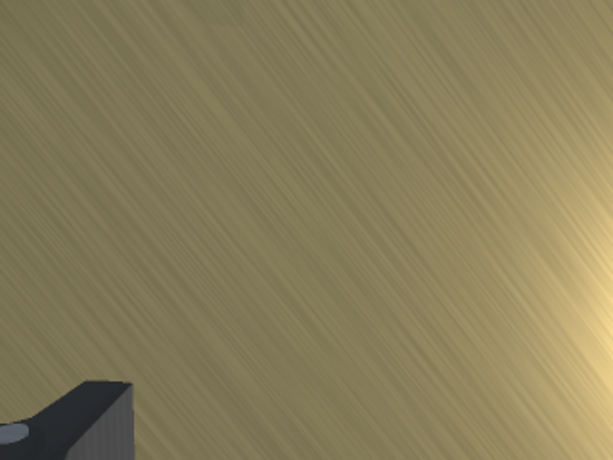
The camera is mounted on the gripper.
1. For this image, determine the depth of the spot at pixel (16, 273).
A: 49.0 centimetres
B: 28.7 centimetres
B
2. Estimate how far from the lens the spot at pixel (263, 154) is.
A: 26.0 centimetres
B: 106.9 centimetres
C: 52.7 centimetres
A
3. Guess how far the spot at pixel (322, 10) is from the lens.
A: 7.3 centimetres
B: 13.4 centimetres
C: 24.5 centimetres
D: 4.0 centimetres
C
4. How far apart, point to point, are the spot at pixel (156, 229) and the spot at pixel (263, 154)?
A: 3.0 centimetres
B: 4.6 centimetres
B
5. depth of the spot at pixel (156, 229)
A: 12.8 centimetres
B: 6.0 centimetres
C: 27.4 centimetres
C
6. Can you tell how far the spot at pixel (470, 365) is from the camera?
A: 26.3 centimetres
B: 41.0 centimetres
A
